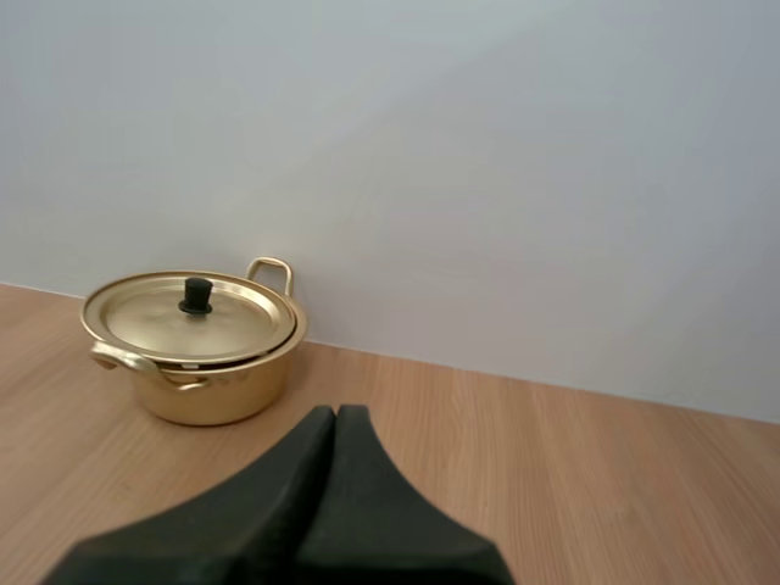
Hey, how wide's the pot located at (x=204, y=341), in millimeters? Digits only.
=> 156
